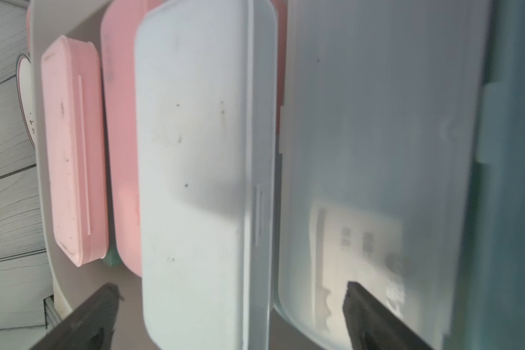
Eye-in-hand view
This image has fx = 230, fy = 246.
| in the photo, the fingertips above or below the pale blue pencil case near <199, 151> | Below. |
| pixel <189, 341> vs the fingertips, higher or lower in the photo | Lower. |
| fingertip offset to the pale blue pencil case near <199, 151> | 18 mm to the left, 35 mm up, 43 mm forward. |
